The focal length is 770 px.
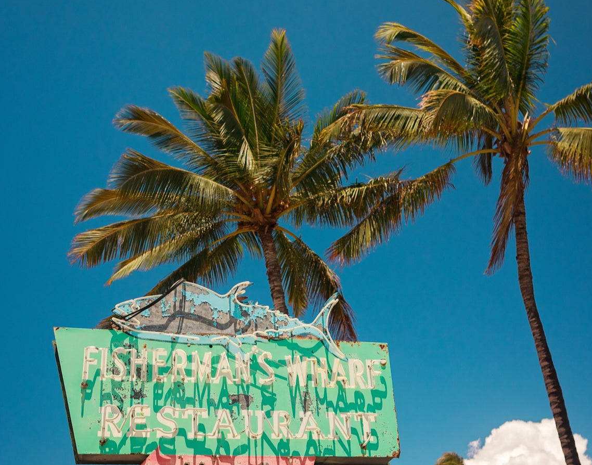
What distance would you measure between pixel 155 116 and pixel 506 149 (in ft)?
26.1

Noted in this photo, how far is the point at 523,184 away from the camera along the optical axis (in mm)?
16526

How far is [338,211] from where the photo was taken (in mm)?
18158

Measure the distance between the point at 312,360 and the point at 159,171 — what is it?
710cm

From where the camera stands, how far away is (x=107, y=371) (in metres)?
10.1

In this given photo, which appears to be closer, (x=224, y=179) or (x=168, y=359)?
(x=168, y=359)

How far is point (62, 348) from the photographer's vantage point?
1001 cm

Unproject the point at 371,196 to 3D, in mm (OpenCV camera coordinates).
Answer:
(1733, -816, 17645)

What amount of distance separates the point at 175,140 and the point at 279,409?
369 inches

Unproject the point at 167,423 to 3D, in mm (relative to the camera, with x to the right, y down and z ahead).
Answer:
(-1664, 2474, 10041)

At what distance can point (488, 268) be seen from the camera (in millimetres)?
17390

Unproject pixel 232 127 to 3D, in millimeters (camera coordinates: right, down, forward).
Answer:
(-1494, -2491, 18287)

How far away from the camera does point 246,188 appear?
58.0 ft

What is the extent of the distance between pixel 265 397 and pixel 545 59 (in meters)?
10.7

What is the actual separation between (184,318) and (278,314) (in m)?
1.44

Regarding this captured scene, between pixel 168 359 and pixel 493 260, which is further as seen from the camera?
pixel 493 260

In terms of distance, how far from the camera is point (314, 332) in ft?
37.5

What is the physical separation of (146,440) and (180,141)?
32.2 ft

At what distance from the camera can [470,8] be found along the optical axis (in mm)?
17585

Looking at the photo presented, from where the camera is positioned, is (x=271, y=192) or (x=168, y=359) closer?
(x=168, y=359)

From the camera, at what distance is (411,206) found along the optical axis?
17.2 meters
